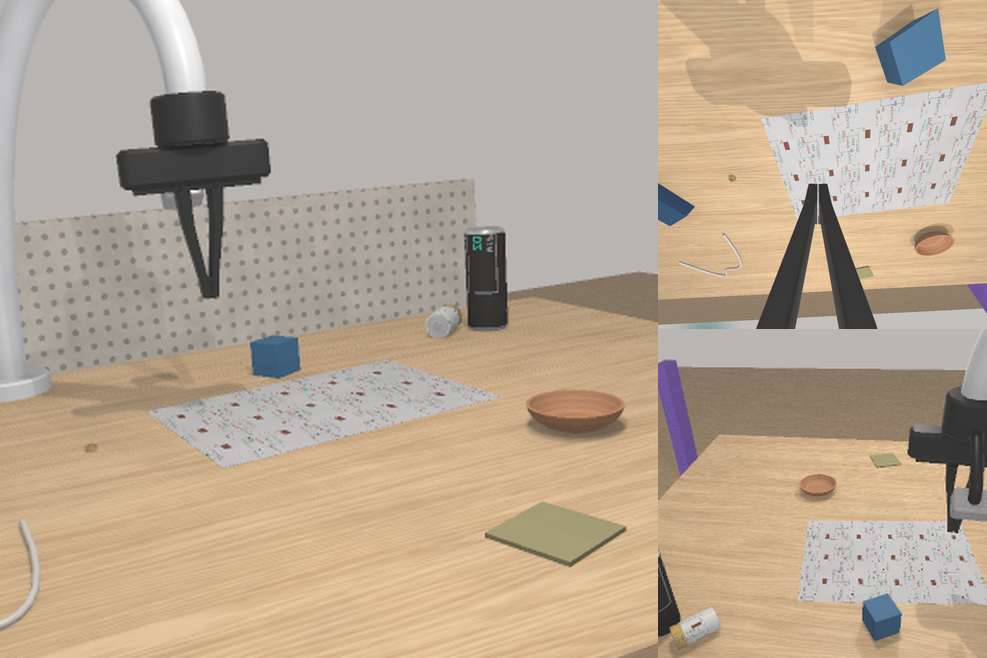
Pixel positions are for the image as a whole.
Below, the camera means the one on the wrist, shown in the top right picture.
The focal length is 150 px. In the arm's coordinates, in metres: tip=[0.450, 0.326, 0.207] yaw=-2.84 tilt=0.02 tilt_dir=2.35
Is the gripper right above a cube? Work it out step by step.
Cube: pixel (912, 49)
Going straight down, the gripper lands at: (817, 137)
Offset right in the picture ~ 0.082 m
Offset up in the picture ~ 0.099 m
Picture right, in the arm's axes = (cos(yaw), sin(yaw)) = (cos(-2.84), sin(-2.84)) = (-0.955, -0.297)
Picture up, in the arm's axes = (-sin(yaw), cos(yaw)) = (0.297, -0.955)
Move = offset right * picture right + offset up * picture up = 0.082 * (-0.955, -0.297) + 0.099 * (0.297, -0.955) = (-0.049, -0.119) m
Goal = tip + move = (0.450, 0.326) + (-0.049, -0.119) = (0.401, 0.207) m
Distance to move = sqrt((-0.049)**2 + (-0.119)**2) = 0.129 m
Lined up (within 0.02 m)? 0.129 >= 0.02, so no
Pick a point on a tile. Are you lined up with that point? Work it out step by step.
Tile: pixel (864, 272)
Going straight down, the gripper lands at: (817, 137)
Offset right in the picture ~ 0.134 m
Offset up in the picture ~ -0.403 m
Picture right, in the arm's axes = (cos(yaw), sin(yaw)) = (cos(-2.84), sin(-2.84)) = (-0.955, -0.297)
Picture up, in the arm's axes = (-sin(yaw), cos(yaw)) = (0.297, -0.955)
Move = offset right * picture right + offset up * picture up = 0.134 * (-0.955, -0.297) + (-0.403) * (0.297, -0.955) = (-0.248, 0.345) m
Goal = tip + move = (0.450, 0.326) + (-0.248, 0.345) = (0.202, 0.671) m
Distance to move = sqrt((-0.248)**2 + 0.345**2) = 0.425 m
Lined up (within 0.02 m)? 0.425 >= 0.02, so no
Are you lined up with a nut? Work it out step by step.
Nut: pixel (732, 177)
Going straight down, the gripper lands at: (817, 137)
Offset right in the picture ~ -0.135 m
Offset up in the picture ~ -0.068 m
Picture right, in the arm's axes = (cos(yaw), sin(yaw)) = (cos(-2.84), sin(-2.84)) = (-0.955, -0.297)
Picture up, in the arm's axes = (-sin(yaw), cos(yaw)) = (0.297, -0.955)
Move = offset right * picture right + offset up * picture up = -0.135 * (-0.955, -0.297) + (-0.068) * (0.297, -0.955) = (0.109, 0.105) m
Goal = tip + move = (0.450, 0.326) + (0.109, 0.105) = (0.559, 0.431) m
Distance to move = sqrt(0.109**2 + 0.105**2) = 0.151 m
Lined up (within 0.02 m)? 0.151 >= 0.02, so no
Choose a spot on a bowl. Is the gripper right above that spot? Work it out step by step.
Bowl: pixel (933, 243)
Going straight down, the gripper lands at: (817, 137)
Offset right in the picture ~ 0.274 m
Offset up in the picture ~ -0.262 m
Picture right, in the arm's axes = (cos(yaw), sin(yaw)) = (cos(-2.84), sin(-2.84)) = (-0.955, -0.297)
Picture up, in the arm's axes = (-sin(yaw), cos(yaw)) = (0.297, -0.955)
Move = offset right * picture right + offset up * picture up = 0.274 * (-0.955, -0.297) + (-0.262) * (0.297, -0.955) = (-0.339, 0.169) m
Goal = tip + move = (0.450, 0.326) + (-0.339, 0.169) = (0.111, 0.495) m
Distance to move = sqrt((-0.339)**2 + 0.169**2) = 0.379 m
Lined up (within 0.02 m)? 0.379 >= 0.02, so no
